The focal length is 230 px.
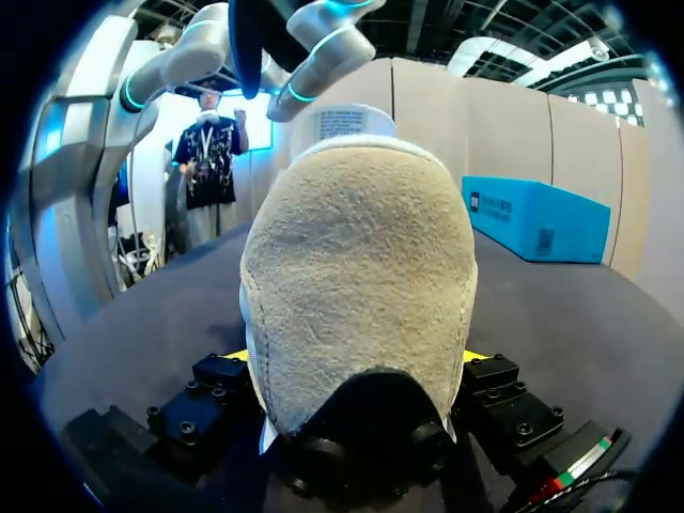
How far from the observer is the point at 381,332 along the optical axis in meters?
0.06

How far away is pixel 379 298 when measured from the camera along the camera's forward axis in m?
0.06

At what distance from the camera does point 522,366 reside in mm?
120

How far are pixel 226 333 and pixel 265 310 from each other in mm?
136

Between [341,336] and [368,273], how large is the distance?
19 millimetres

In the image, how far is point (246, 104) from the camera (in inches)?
57.52

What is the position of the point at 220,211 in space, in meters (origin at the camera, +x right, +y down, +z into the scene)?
(-0.906, -0.346, 1.275)

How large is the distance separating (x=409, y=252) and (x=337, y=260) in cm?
2.0

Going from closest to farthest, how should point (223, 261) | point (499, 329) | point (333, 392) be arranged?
point (333, 392) < point (499, 329) < point (223, 261)

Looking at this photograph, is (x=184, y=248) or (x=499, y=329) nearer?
(x=499, y=329)

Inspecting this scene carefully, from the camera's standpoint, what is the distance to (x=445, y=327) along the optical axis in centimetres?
6.4

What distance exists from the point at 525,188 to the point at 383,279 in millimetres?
406

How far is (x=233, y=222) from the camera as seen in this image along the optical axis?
1407 mm

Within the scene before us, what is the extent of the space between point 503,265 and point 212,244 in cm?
54.8

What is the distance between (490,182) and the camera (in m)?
0.44

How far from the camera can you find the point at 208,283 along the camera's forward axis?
24.2 centimetres

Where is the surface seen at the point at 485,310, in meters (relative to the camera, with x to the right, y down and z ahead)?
(0.127, 0.047, 0.193)

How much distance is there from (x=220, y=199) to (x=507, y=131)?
2207 millimetres

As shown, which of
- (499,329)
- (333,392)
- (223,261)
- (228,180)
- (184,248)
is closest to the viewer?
(333,392)

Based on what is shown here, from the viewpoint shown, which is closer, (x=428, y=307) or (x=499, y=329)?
(x=428, y=307)

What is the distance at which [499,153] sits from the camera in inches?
55.07

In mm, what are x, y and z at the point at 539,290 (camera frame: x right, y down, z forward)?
(238, 35, 221)

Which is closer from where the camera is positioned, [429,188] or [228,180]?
[429,188]
